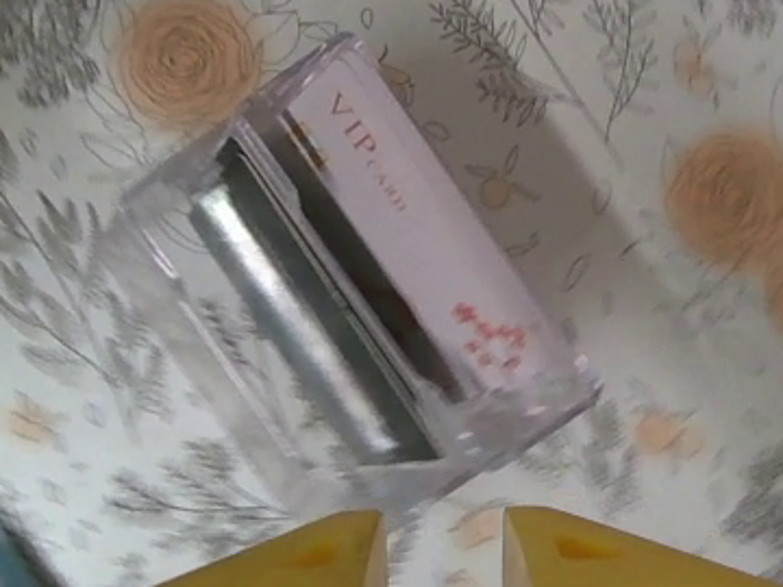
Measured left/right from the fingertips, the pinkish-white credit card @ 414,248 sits 0.6 centimetres left.
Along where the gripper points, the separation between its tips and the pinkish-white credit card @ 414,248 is 11.1 centimetres.
